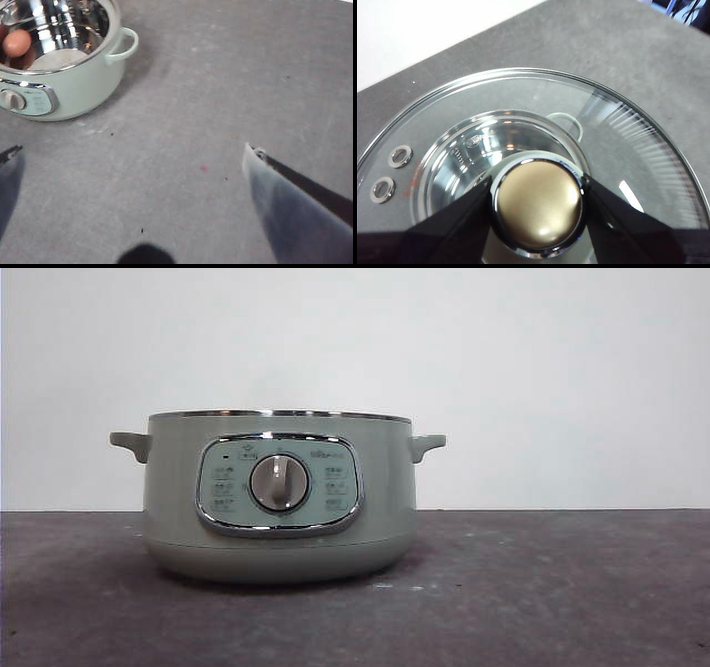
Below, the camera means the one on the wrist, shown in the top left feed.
- Quick check: width of the brown egg at pixel 17,40? Answer in cm.
- 4.6cm
- How far is the brown egg at pixel 17,40 from where the picture was taken? Answer in cm.
- 60.5cm
